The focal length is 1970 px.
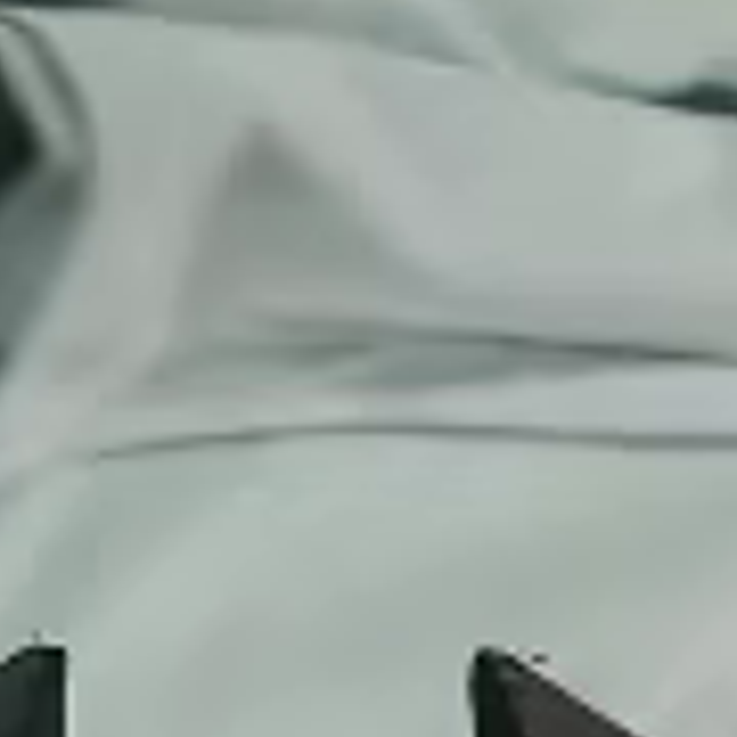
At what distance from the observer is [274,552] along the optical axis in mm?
281

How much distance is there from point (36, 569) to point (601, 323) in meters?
0.10

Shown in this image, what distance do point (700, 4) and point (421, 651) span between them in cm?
10.8

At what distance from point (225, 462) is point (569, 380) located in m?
0.06

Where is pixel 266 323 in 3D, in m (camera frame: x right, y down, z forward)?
(-0.014, -0.006, 0.261)

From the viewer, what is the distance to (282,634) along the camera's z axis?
0.29 m

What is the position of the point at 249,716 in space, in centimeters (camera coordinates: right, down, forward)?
(-1.8, 5.2, 29.1)

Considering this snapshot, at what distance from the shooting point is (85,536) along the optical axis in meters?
0.26

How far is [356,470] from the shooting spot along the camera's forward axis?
28.6 cm

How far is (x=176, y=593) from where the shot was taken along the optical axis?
272 millimetres

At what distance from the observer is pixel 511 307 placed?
28.2 cm

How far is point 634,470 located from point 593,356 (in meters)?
0.03

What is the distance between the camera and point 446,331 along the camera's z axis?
0.28 m

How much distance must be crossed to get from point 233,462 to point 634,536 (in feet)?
0.30

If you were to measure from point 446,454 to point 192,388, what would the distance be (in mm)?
51

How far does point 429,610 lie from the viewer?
1.012 ft

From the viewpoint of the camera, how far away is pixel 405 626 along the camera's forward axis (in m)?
0.31

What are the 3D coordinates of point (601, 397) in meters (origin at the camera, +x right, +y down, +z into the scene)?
(0.037, 0.005, 0.311)
